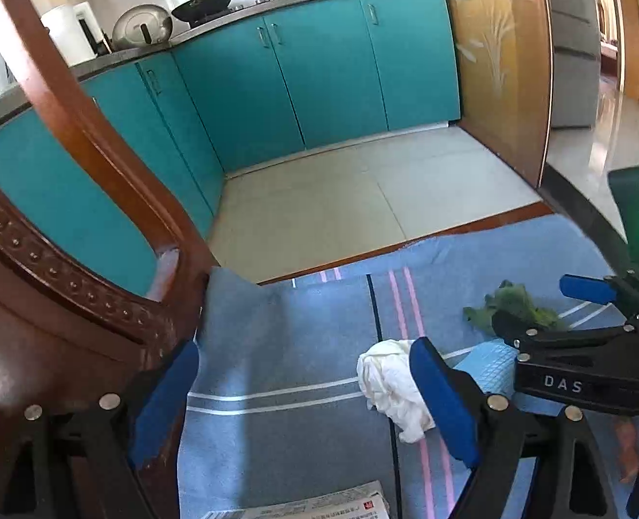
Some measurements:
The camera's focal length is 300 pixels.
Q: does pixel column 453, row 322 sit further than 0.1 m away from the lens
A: Yes.
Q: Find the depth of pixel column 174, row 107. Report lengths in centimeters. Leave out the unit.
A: 95.5
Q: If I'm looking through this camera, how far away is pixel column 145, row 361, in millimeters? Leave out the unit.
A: 156
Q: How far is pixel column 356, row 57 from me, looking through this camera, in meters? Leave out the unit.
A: 1.107
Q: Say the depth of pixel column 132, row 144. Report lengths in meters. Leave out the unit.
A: 0.667
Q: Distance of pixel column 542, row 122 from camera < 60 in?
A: Yes.
